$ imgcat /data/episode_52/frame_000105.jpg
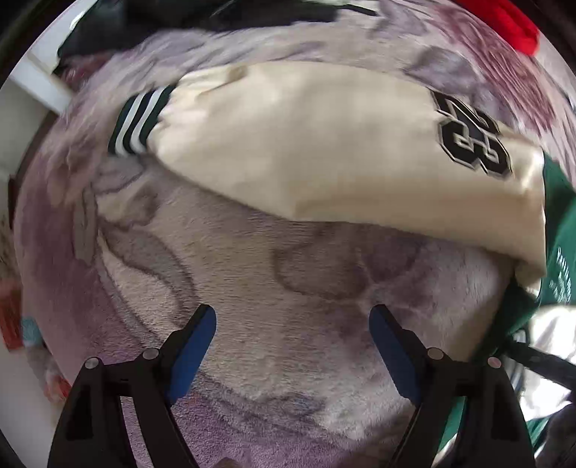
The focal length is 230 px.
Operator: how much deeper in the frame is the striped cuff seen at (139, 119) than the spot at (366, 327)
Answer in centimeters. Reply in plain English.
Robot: Around 3.5 cm deeper.
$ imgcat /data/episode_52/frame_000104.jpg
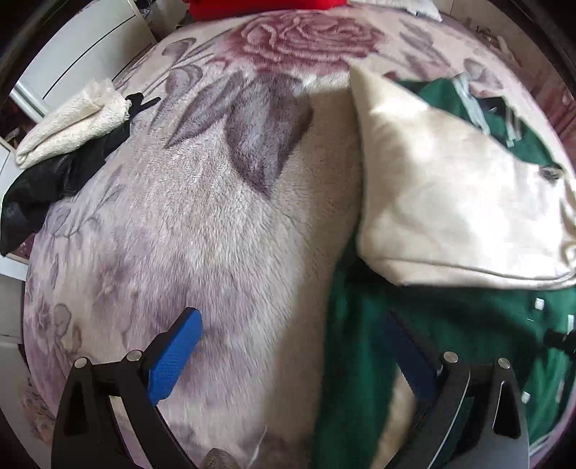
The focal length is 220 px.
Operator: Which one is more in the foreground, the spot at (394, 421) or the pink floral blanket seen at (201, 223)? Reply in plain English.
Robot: The spot at (394, 421) is nearer the lens.
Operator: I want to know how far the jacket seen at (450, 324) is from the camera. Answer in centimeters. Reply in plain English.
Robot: Close to 14.0 cm.
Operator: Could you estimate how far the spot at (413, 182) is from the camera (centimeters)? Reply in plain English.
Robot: Depth: 14.8 cm.
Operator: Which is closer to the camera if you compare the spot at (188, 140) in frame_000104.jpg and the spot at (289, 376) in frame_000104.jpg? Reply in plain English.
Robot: Should be the spot at (289, 376) in frame_000104.jpg.
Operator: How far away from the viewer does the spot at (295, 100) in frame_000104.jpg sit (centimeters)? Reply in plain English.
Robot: 24.8 cm, roughly.
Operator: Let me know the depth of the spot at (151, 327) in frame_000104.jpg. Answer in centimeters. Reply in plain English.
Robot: Depth: 18.6 cm.
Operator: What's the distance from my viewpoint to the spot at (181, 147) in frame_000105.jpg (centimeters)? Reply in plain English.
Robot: Somewhere near 16.5 cm.
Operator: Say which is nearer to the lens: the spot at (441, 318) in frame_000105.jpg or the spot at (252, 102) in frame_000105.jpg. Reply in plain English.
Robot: Pretty sure it's the spot at (441, 318) in frame_000105.jpg.
